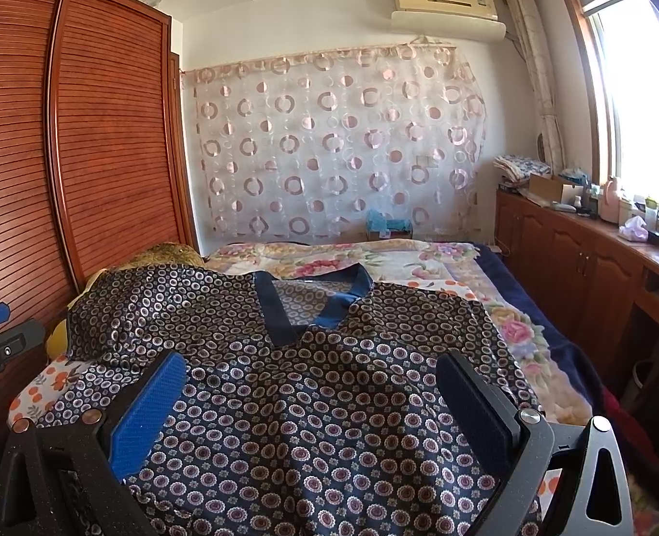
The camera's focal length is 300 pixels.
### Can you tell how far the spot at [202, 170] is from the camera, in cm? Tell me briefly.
The spot at [202, 170] sits 214 cm from the camera.

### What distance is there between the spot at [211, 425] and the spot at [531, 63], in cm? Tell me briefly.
Straight-line distance, the spot at [211, 425] to the spot at [531, 63]: 240 cm.

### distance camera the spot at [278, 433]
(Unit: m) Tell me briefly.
The distance from the camera to the spot at [278, 433] is 0.23 m.

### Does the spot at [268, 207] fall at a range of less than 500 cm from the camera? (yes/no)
Yes.

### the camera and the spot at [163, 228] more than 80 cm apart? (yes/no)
Yes.

